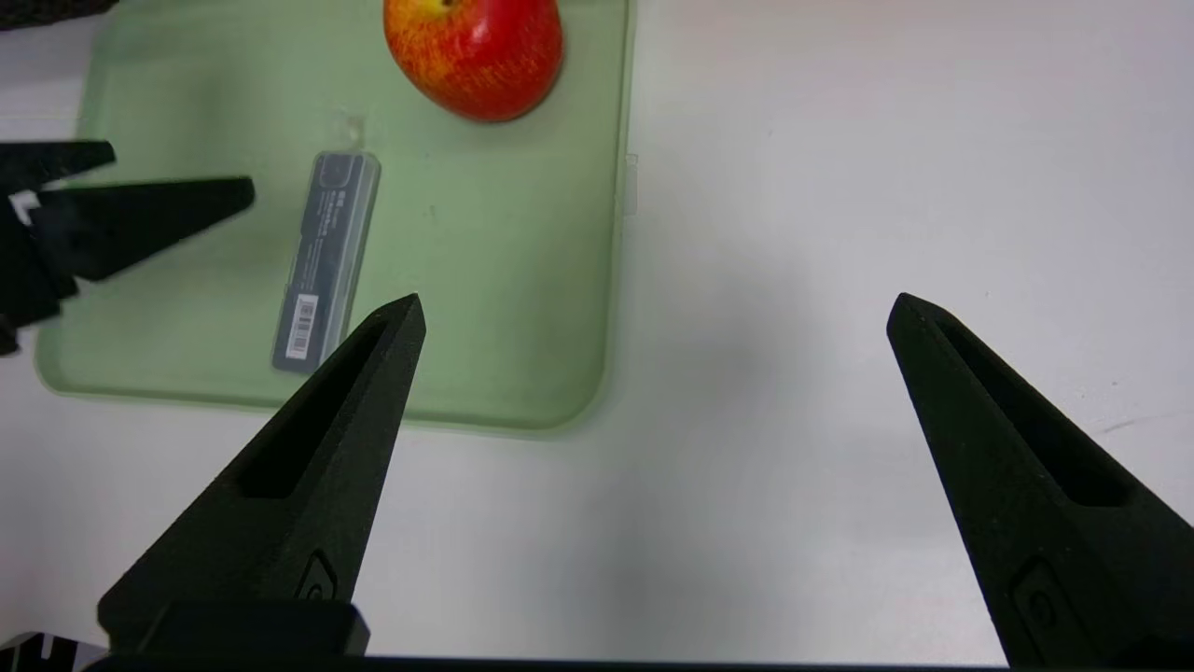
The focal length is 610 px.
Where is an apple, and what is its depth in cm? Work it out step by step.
Pixel: (474, 48)
Endpoints: (395, 60), (562, 60)
Size in the image = 562 - 395 = 167 px
Physical size ≈ 7.7 cm
Depth = focal length * physical size / size in the image = 610 * 7.7 / 167 = 28.1 cm
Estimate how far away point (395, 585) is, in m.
0.300
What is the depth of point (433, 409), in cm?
30.8
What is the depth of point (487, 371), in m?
0.303
